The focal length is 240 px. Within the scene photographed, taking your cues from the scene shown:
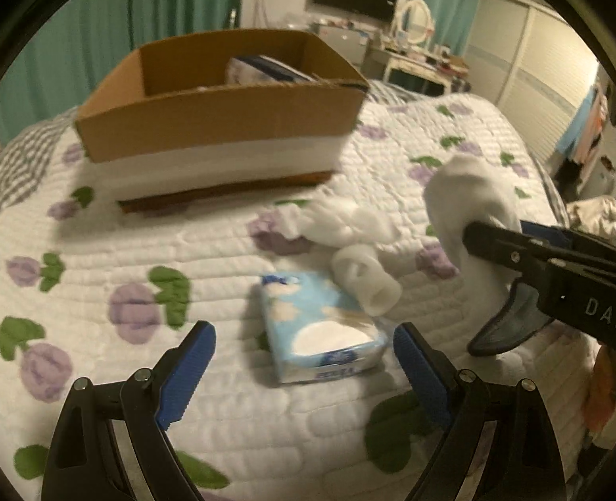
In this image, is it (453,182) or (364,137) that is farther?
(364,137)

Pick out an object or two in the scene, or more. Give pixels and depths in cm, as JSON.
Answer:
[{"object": "tissue pack", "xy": [321, 329], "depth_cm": 11.2}]

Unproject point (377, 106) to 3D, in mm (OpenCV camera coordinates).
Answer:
(118, -245, 352)

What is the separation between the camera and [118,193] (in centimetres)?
15.5

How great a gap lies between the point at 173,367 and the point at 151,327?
0.08m

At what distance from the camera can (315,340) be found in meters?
0.11

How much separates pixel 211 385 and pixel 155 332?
5.4 cm

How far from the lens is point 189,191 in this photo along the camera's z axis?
0.18m

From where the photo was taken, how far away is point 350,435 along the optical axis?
0.303 ft

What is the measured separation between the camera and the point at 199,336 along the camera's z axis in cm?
9.3

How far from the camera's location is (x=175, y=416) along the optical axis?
0.06 m

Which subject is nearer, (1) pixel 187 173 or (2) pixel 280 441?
(2) pixel 280 441

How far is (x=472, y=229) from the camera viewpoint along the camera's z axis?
0.365 feet

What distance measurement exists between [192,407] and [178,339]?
0.05m

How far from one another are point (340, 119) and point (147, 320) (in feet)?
0.65

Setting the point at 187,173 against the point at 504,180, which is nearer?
the point at 504,180

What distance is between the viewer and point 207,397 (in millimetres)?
101

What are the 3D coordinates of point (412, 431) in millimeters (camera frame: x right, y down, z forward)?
(57, 97, 96)
